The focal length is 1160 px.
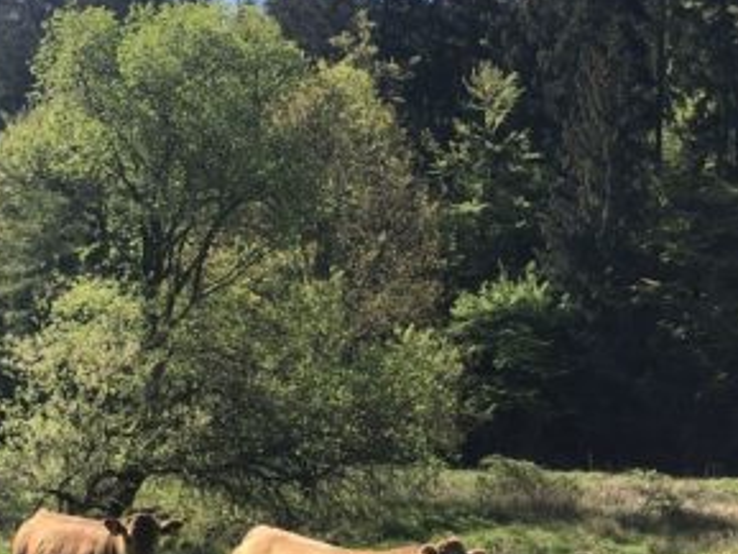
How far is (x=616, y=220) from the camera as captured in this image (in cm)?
6526

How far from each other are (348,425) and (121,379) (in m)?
4.93

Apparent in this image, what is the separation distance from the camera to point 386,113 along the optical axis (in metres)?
46.8

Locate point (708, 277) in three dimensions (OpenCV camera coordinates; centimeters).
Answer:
(1960, -1, 6557)

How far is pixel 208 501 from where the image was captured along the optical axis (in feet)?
83.8

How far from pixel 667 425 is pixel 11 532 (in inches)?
1689

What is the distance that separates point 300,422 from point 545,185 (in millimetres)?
49282

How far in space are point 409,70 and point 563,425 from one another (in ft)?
96.4

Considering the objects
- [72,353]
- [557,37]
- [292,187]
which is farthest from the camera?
[557,37]

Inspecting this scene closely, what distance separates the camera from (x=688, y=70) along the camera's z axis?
74.6m

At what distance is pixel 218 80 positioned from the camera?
95.9 ft

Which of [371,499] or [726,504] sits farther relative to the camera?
[726,504]

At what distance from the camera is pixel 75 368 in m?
24.9

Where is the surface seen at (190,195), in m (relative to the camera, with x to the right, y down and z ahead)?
(-4.41, -2.02, 29.57)

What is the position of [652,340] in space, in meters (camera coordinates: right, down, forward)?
(15.74, 3.54, 63.19)

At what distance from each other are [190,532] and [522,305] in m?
39.0

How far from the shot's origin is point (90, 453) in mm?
24636

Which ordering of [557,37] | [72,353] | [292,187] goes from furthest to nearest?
[557,37] → [292,187] → [72,353]

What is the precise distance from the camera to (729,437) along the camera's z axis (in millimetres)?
60570

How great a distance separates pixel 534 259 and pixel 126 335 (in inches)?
1779

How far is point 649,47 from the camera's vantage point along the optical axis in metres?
76.1

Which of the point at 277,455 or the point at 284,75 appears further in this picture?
the point at 284,75

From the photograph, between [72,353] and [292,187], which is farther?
[292,187]
